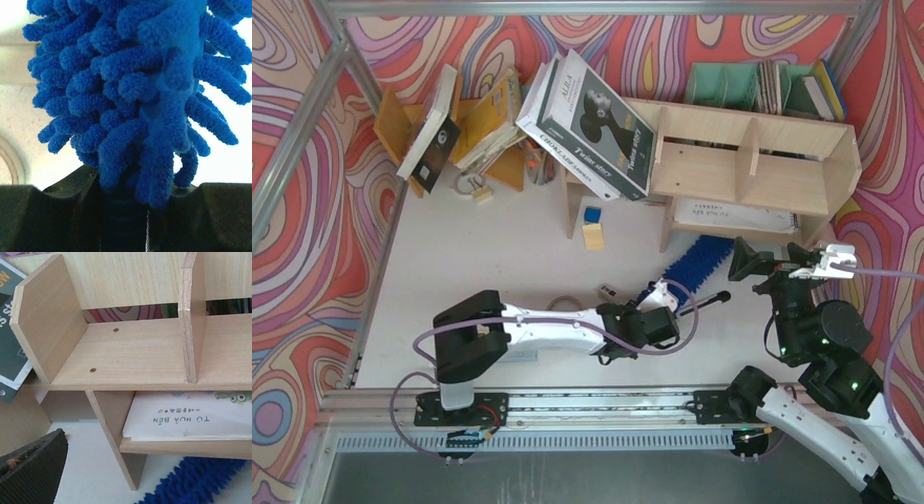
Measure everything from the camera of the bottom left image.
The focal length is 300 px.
Q: What is the Euclidean distance between the divider at pixel [189, 309] and the spiral notebook at pixel [225, 417]? (Unit: cm) No need to be exact.
A: Around 20 centimeters, point to point.
Q: Say the depth of the spiral notebook at pixel [225, 417]. (Unit: cm) No need to be exact.
A: Approximately 42 centimeters.
Q: What's nearer the camera in this picture, the divider at pixel [189, 309] or the point at [115, 436]?
A: The divider at pixel [189, 309] is closer to the camera.
